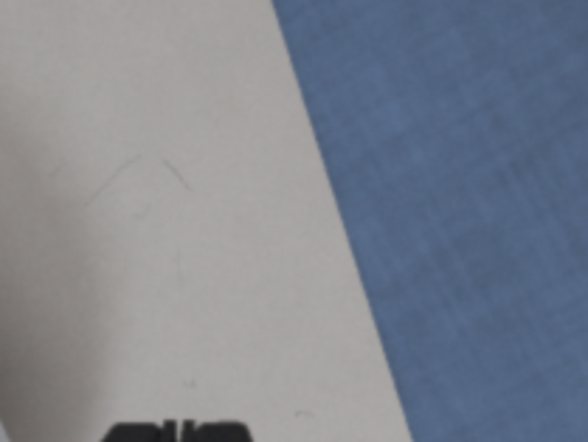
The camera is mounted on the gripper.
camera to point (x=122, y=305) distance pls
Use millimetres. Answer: Approximately 230 mm.
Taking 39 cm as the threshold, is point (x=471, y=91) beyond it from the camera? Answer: No.
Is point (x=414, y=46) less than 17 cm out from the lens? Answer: No.
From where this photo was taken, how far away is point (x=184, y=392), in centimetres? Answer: Approximately 23.5 cm.
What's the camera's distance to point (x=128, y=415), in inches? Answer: Approximately 9.3 in.
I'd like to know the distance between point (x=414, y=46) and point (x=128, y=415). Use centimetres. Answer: Approximately 11.3 cm.
